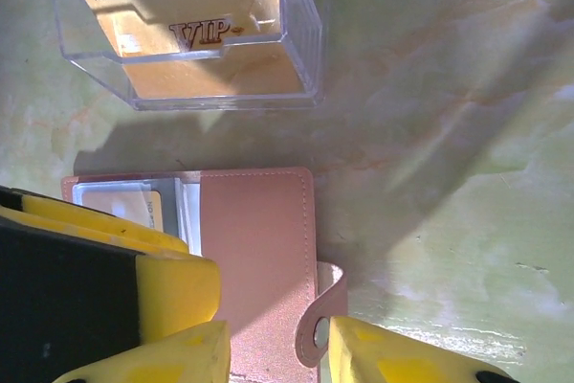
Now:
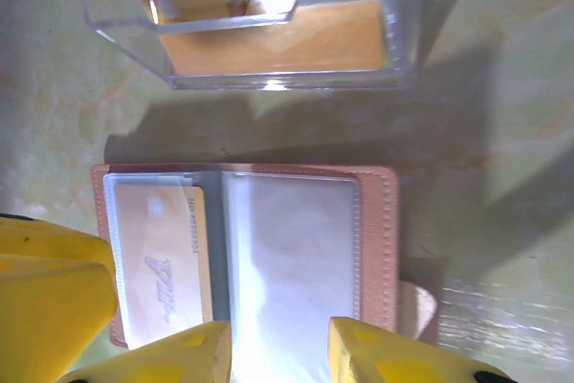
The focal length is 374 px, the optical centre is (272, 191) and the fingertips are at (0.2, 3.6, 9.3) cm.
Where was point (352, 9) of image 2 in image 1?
[266, 48]
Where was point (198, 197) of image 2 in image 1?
[156, 200]
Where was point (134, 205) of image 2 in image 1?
[100, 209]
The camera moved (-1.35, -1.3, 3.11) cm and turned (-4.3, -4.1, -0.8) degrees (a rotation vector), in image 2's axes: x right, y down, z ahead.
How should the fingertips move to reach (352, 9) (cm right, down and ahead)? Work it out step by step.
Same point in image 1: (266, 48)
Lens distortion: small
Without the rotation = (266, 48) rotated by (4.3, 4.1, 0.8) degrees = (295, 15)
Disparity in x = 295 - 352 = -57 px
Pixels from centre = 295 - 272 = 23 px
Depth = (focal length · move right - pixels from centre · move ahead) / disparity = (374 · (-1.35) - 23 · 3.11) / (-57) = (-504.9 - 71.53) / (-57) = -576.43 / (-57) = 10.1 cm
Right of the camera = (x - centre x) · depth / focal length = (352 - 272) · 10.1 / 374 = 2.2 cm
Down from the camera = (y - centre y) · depth / focal length = (9 - 191) · 10.1 / 374 = -4.9 cm
From the fingertips = (right, down, depth) - fingertips = (2.2, -4.9, 10.1) - (0.2, 3.6, 9.3) = (2.0, -8.5, 0.8) cm
Between the fingers? no
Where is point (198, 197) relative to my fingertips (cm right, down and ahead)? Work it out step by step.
Same point in image 1: (156, 200)
Lens distortion: small
Without the rotation = (156, 200) rotated by (4.3, 4.1, 0.8) degrees = (185, 171)
Disparity in y = 171 - 197 = -26 px
Pixels from centre = 171 - 191 = -20 px
Depth = (focal length · move down - pixels from centre · move ahead) / disparity = (374 · (-1.3) - (-20) · 3.11) / (-26) = (-486.2 - (-62.2)) / (-26) = -424 / (-26) = 16.3 cm
Right of the camera = (x - centre x) · depth / focal length = (198 - 272) · 16.3 / 374 = -3.2 cm
Down from the camera = (y - centre y) · depth / focal length = (197 - 191) · 16.3 / 374 = 0.3 cm
From the fingertips = (right, down, depth) - fingertips = (-3.2, 0.3, 16.3) - (0.2, 3.6, 9.3) = (-3.4, -3.3, 7.0) cm
Between the fingers? no
